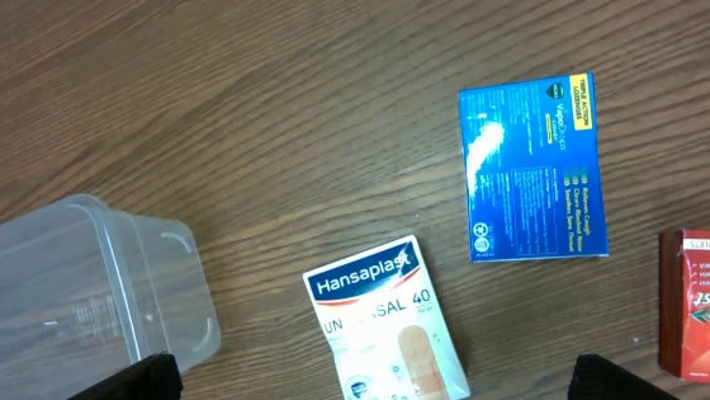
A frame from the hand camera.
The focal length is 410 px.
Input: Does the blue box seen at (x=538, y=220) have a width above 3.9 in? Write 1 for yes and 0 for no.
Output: 0
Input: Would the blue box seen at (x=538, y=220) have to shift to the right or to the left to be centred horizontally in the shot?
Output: left
